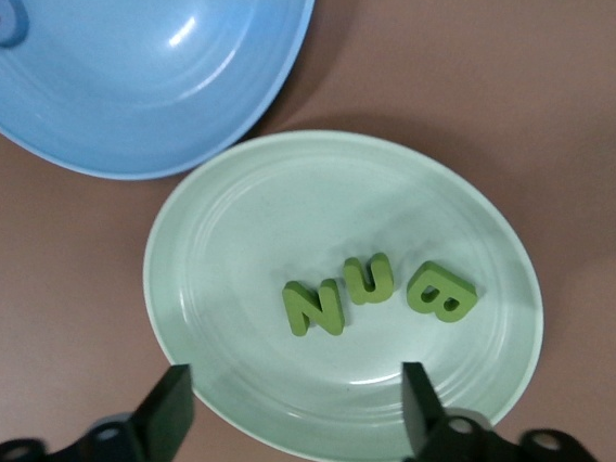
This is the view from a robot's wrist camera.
The camera depth at point column 505, row 55 is 16.5 cm.
From the lens, point column 361, row 341 is about 23.8 cm away.
From where the picture was taken, point column 305, row 330 is about 23.3 cm away.
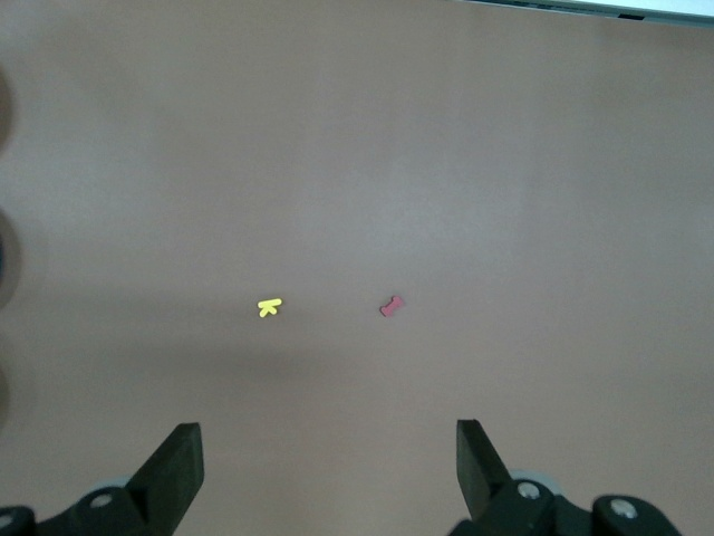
The camera depth at point column 475, row 415 is 64.4 cm.
From the lens, point column 442, row 448 is about 64.4 cm away.
From where the picture was taken, point column 547, row 396 is about 64.7 cm away.
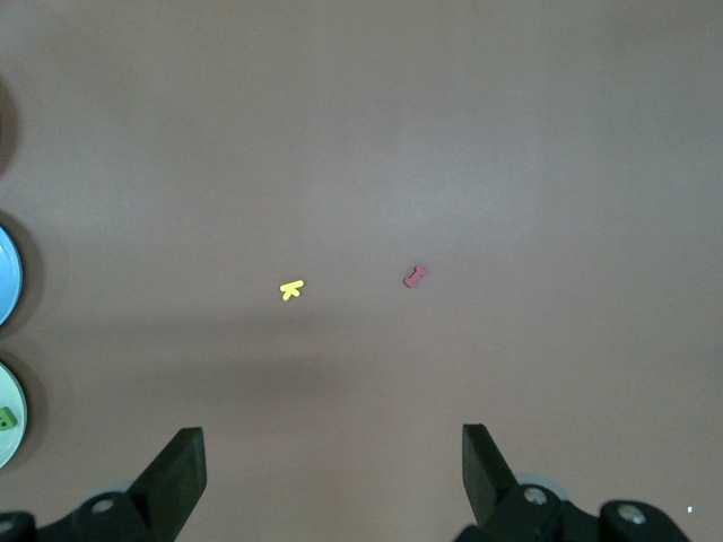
The camera depth at point column 80, row 42 is 60.2 cm.
From the lens, point column 302, row 523 is about 65.0 cm away.
From where the picture was taken, point column 46, row 62 is about 60.3 cm away.
